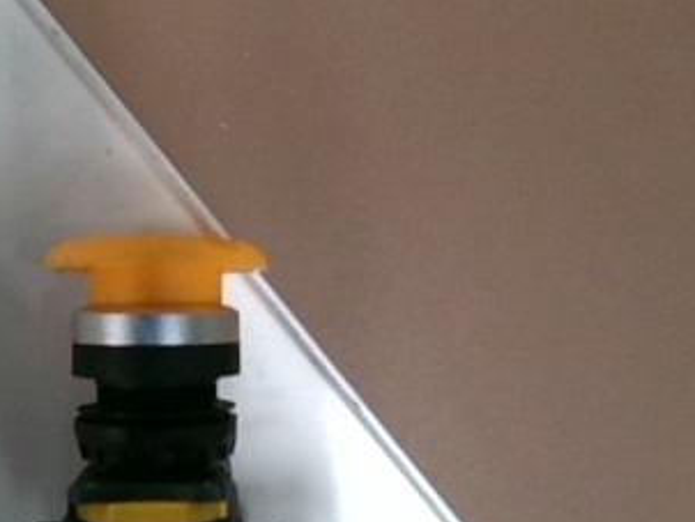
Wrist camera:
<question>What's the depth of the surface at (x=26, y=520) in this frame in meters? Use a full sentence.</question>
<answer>The distance between the lens and the surface at (x=26, y=520) is 0.166 metres.</answer>
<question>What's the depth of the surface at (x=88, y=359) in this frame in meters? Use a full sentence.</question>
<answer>The distance between the lens and the surface at (x=88, y=359) is 0.135 metres.</answer>
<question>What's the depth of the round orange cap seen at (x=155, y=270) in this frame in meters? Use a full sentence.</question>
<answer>The distance between the lens and the round orange cap seen at (x=155, y=270) is 0.141 metres.</answer>
